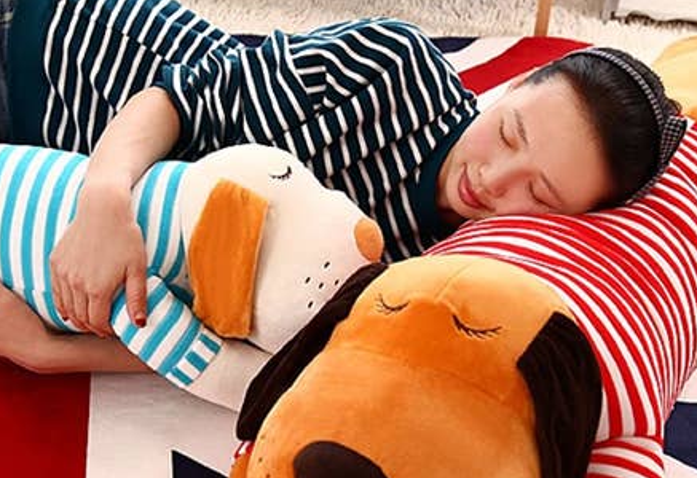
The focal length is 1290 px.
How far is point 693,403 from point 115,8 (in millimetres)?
663

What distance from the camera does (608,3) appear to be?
2166mm

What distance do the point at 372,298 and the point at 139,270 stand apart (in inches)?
9.8

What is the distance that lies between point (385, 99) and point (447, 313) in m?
0.40

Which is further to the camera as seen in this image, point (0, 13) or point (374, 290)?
point (0, 13)

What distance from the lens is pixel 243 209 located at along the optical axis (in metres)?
0.98

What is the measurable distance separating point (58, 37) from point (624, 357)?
0.64m

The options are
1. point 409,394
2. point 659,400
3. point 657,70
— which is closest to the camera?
point 409,394

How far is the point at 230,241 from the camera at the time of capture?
0.98m

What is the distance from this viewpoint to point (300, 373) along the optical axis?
0.85 m

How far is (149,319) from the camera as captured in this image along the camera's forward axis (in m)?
1.02

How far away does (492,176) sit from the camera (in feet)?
3.51

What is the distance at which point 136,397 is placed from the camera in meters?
1.12

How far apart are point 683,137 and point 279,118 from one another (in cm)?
37

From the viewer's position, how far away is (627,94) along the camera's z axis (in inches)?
40.9

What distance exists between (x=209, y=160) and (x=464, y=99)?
312 mm

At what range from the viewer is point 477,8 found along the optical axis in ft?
7.11

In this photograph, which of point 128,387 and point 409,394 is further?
point 128,387

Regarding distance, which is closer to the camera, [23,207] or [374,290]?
[374,290]

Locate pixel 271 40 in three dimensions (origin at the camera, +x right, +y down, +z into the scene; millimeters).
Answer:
(-71, -184, 1200)

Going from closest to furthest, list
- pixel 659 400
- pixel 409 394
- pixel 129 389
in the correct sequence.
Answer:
1. pixel 409 394
2. pixel 659 400
3. pixel 129 389

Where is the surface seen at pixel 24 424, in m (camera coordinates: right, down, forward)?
(-0.27, 0.16, 1.07)

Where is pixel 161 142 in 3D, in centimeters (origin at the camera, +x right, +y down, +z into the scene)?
(-16, -9, 113)
